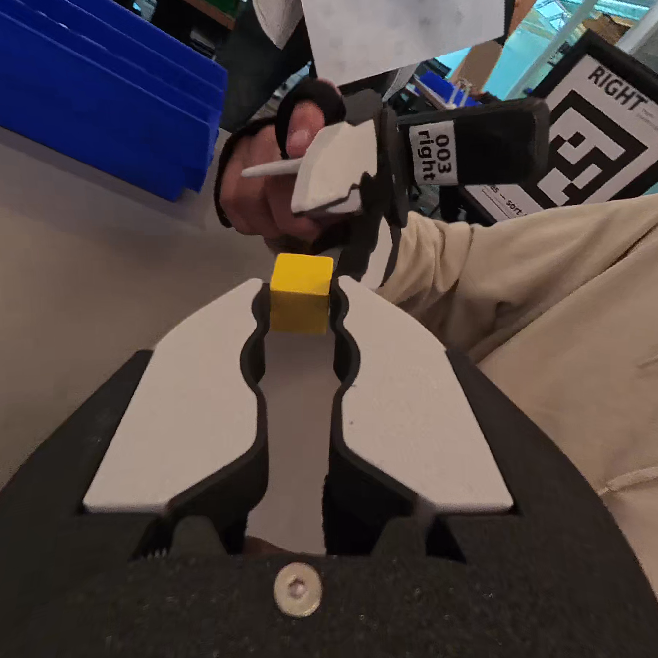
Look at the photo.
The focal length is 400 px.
Between the point at x=559, y=183 and the point at x=563, y=445, how far is it in centimeters? Just the number.
51.6
Could you check if the point at x=360, y=410 is closer to the camera than 20 centimetres? (Y/N)
Y
If you stretched a string from the point at x=367, y=23 straight to the point at x=349, y=257, how long would it be in centimeters? Just the number.
69.5
In this image, which is closer: the point at x=349, y=257 or the point at x=559, y=183?
point at x=349, y=257
From the camera's point of view, is the point at x=43, y=503 or the point at x=563, y=445 farther away?
point at x=563, y=445
